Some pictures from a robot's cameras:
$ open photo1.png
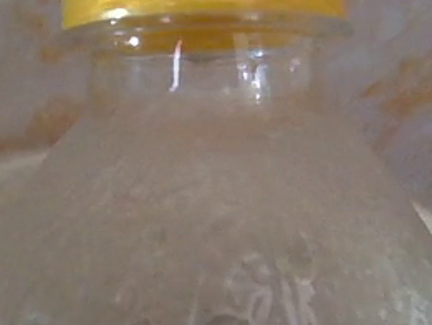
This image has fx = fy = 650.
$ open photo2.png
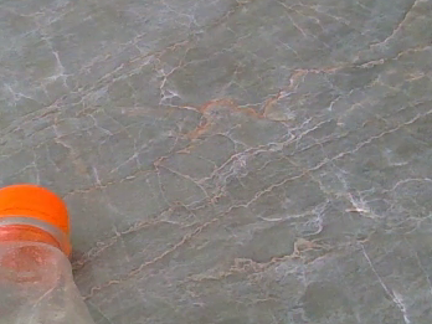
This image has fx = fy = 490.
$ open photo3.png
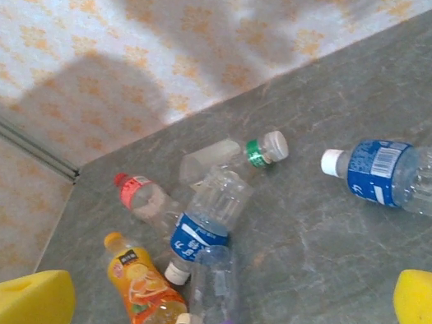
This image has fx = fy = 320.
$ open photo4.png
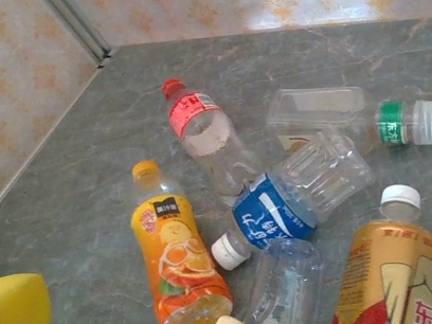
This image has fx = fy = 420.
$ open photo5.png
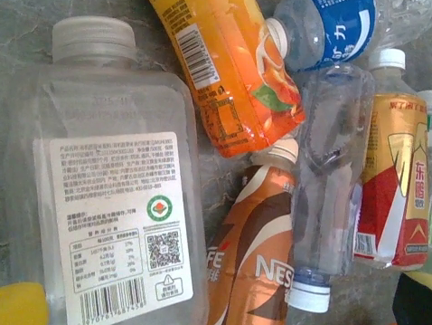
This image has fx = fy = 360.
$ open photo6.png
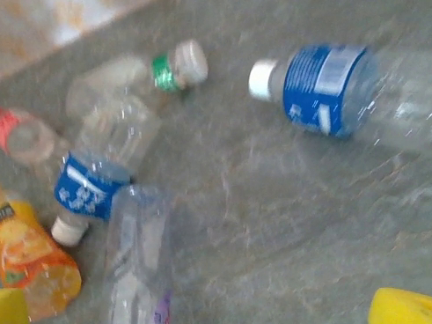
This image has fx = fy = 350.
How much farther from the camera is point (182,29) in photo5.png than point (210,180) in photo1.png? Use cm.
13.3 cm.
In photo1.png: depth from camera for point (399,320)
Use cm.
6.0 cm.
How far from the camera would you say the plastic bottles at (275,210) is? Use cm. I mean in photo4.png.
34.7 cm.
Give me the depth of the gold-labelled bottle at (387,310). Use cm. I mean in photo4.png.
25.8 cm.
